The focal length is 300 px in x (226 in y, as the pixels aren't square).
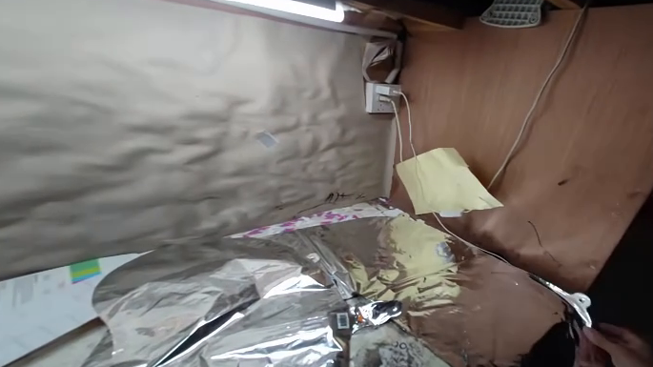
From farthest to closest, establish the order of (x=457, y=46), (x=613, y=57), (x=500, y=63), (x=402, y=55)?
(x=402, y=55) → (x=457, y=46) → (x=500, y=63) → (x=613, y=57)

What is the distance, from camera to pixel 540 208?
18.37 inches

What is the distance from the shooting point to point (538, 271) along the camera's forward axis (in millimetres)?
503

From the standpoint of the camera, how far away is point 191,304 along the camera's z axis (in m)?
0.524

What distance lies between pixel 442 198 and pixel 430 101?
296 mm

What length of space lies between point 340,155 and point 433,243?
0.358 meters

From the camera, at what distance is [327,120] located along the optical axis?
26.90 inches

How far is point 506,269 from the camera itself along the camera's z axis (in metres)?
0.523

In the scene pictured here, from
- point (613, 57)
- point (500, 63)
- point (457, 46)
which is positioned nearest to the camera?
point (613, 57)

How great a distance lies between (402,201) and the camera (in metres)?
0.826

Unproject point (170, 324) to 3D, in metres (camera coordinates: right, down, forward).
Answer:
(-0.195, 0.250, 0.495)

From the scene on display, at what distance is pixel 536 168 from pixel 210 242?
27.27 inches

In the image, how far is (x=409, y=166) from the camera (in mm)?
702

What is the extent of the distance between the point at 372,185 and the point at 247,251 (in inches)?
14.63

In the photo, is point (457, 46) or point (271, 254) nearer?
point (457, 46)

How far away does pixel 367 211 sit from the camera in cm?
82.4

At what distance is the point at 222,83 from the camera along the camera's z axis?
1.864 ft

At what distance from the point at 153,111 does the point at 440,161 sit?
463 mm

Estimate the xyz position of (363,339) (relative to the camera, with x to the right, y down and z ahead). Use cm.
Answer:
(5.4, 29.3, 43.5)

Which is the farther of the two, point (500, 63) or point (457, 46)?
point (457, 46)

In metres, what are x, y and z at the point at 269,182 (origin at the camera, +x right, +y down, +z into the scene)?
(-0.110, -0.003, 0.712)

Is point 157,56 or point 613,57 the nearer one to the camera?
point 613,57

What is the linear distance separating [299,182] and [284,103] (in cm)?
23.9
